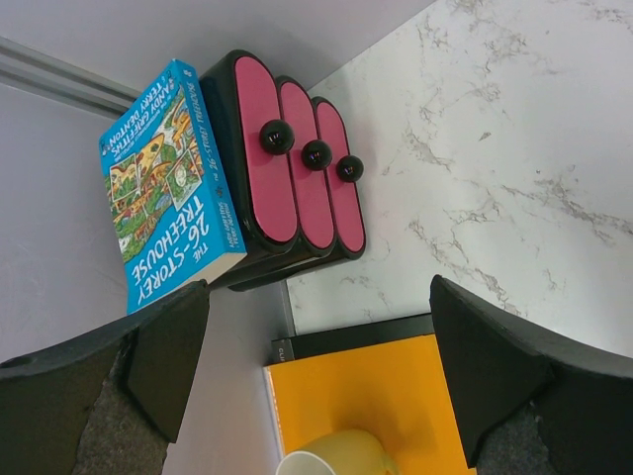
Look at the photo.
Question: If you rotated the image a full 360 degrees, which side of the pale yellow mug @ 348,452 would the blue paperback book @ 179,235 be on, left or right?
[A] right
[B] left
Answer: B

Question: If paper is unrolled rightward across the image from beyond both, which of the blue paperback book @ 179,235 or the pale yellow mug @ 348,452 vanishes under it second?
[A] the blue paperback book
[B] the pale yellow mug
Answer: B

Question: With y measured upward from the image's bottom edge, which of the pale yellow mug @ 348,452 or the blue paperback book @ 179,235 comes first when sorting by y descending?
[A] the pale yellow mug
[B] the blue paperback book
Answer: B

